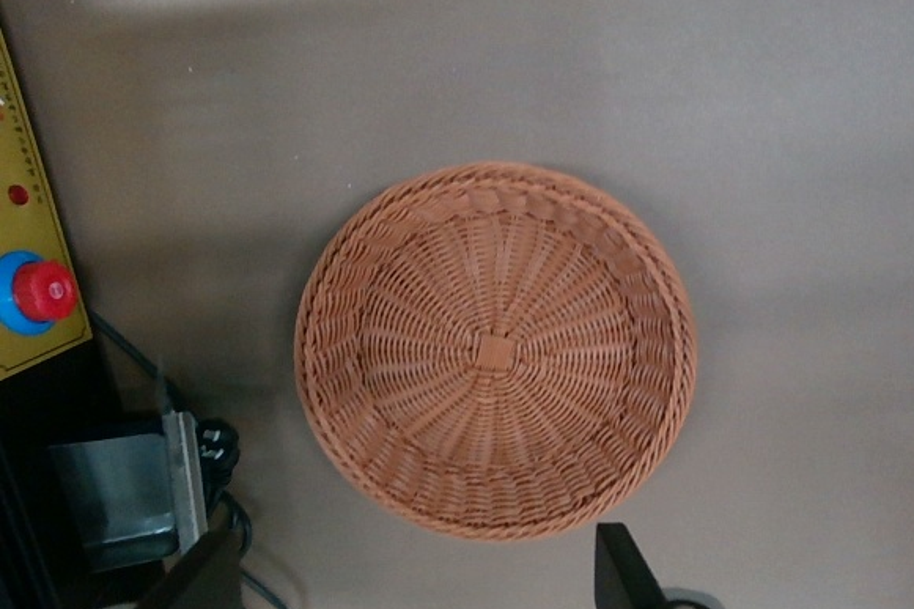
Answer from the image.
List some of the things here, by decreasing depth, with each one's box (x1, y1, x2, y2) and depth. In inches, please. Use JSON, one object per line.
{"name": "round wicker basket", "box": [294, 162, 695, 540], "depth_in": 19.1}
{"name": "yellow control box", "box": [0, 33, 91, 381], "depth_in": 17.2}

